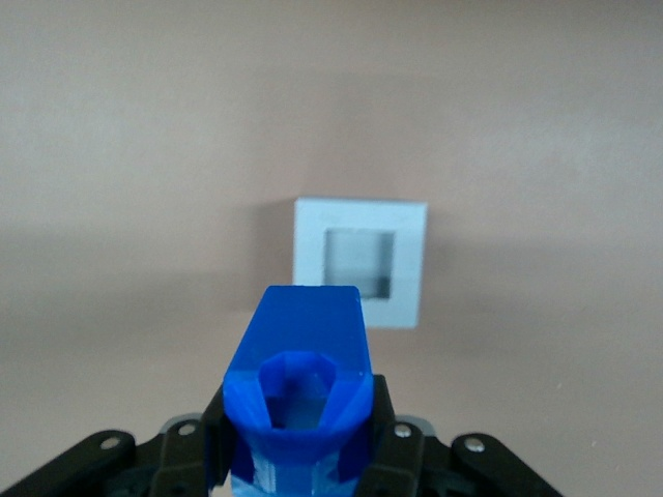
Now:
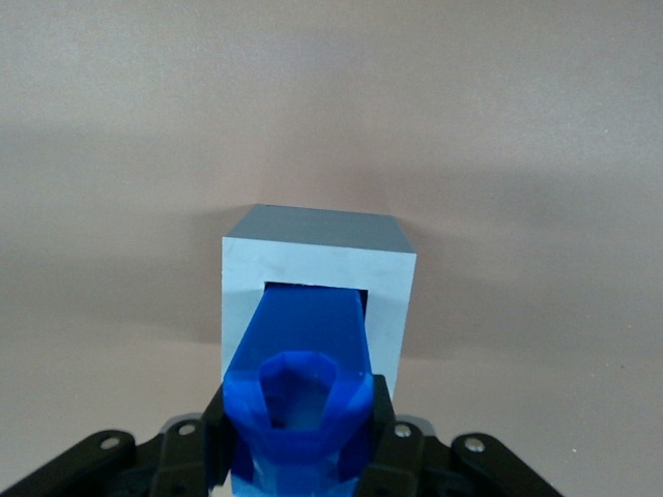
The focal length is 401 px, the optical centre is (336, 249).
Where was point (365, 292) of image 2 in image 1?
[392, 237]
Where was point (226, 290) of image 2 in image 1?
[298, 239]
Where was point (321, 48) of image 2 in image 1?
[343, 86]
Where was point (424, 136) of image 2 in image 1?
[417, 142]
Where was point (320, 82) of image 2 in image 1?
[344, 109]
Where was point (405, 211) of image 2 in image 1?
[409, 197]
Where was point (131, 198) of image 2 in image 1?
[207, 198]
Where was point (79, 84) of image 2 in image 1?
[174, 118]
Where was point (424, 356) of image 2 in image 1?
[432, 312]
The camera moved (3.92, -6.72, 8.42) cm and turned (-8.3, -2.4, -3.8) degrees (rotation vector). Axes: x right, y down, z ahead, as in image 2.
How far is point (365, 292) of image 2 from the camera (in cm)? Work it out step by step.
Same point in image 1: (392, 237)
Lens distortion: small
Without the rotation = (392, 237) rotated by (8.3, 2.4, 3.8) degrees = (413, 182)
Disparity in y = 182 − 292 = -110 px
Pixels from centre = 182 − 249 = -67 px
Depth = (focal length × move down − pixels from centre × move ahead) ÷ disparity = (401 × (-6.72) − (-67) × 8.42) ÷ (-110) = (-2694.72 − (-564.14)) ÷ (-110) = -2130.58 ÷ (-110) = 19.4 cm
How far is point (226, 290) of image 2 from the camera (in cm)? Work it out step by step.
Same point in image 1: (298, 239)
Lens distortion: small
Without the rotation = (298, 239) rotated by (8.3, 2.4, 3.8) degrees = (317, 178)
Disparity in y = 178 − 290 = -112 px
Pixels from centre = 178 − 249 = -71 px
Depth = (focal length × move down − pixels from centre × move ahead) ÷ disparity = (401 × (-6.72) − (-71) × 8.42) ÷ (-112) = (-2694.72 − (-597.82)) ÷ (-112) = -2096.9 ÷ (-112) = 18.7 cm
